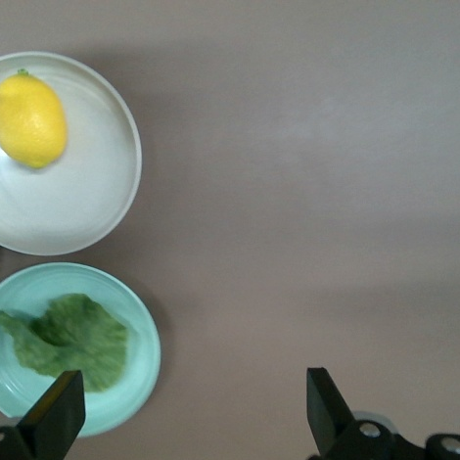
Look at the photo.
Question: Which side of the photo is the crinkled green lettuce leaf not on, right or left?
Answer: right

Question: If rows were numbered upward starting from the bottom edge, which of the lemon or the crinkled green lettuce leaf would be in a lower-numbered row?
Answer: the crinkled green lettuce leaf

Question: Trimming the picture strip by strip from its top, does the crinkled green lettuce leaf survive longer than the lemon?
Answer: yes

